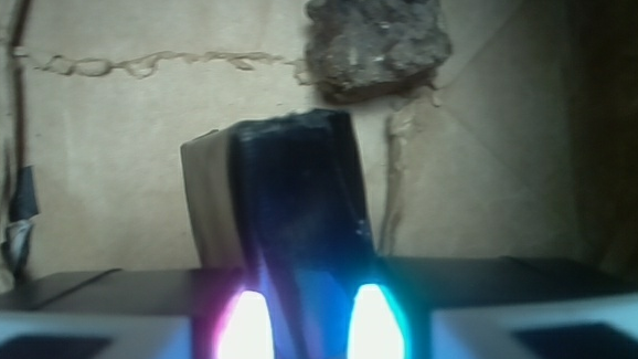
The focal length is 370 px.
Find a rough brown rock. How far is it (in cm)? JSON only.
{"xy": [379, 28], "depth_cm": 7.9}
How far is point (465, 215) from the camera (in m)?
0.10
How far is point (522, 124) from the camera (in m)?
0.10
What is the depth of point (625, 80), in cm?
9.2
